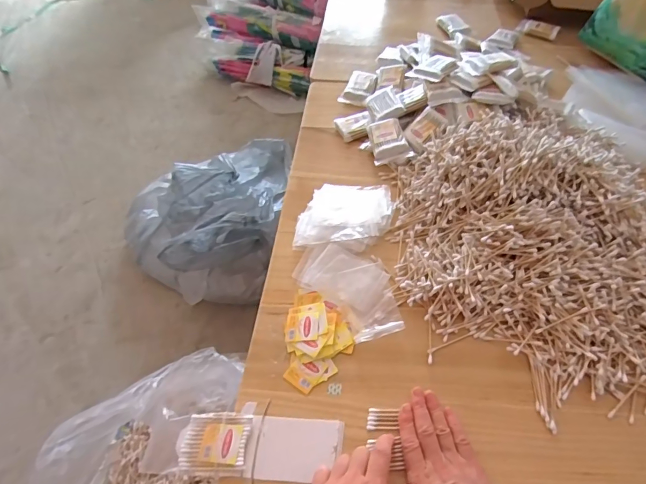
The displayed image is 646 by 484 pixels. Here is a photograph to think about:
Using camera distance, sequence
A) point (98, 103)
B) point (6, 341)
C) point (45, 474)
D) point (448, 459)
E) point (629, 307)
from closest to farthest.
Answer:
point (448, 459), point (629, 307), point (45, 474), point (6, 341), point (98, 103)

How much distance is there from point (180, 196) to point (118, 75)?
1018 mm

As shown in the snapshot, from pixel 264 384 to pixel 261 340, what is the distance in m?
0.06

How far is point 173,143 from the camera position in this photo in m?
1.52

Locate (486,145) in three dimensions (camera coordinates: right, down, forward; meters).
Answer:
(0.233, -0.137, 0.555)

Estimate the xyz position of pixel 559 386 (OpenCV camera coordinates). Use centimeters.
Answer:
(27.5, 16.7, 44.4)

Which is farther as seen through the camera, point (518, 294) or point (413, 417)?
point (518, 294)

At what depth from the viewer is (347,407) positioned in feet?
1.53

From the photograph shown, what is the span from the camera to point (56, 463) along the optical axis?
777 mm

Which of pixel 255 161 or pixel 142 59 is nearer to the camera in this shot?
pixel 255 161

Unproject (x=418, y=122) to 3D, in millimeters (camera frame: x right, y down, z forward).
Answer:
(161, -199, 662)

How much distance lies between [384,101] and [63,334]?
103.1cm

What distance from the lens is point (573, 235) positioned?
48.8 cm

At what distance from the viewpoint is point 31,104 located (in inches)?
68.82

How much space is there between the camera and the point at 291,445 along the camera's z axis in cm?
45.2

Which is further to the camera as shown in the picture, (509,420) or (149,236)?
(149,236)

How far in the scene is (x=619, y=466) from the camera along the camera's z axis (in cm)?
39.0

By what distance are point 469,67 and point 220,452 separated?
667 mm

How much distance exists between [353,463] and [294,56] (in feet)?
4.70

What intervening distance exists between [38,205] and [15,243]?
145 mm

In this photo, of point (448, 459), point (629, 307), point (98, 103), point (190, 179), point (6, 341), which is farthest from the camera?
point (98, 103)

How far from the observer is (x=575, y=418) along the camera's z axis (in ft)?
1.39

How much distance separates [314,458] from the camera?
442 millimetres
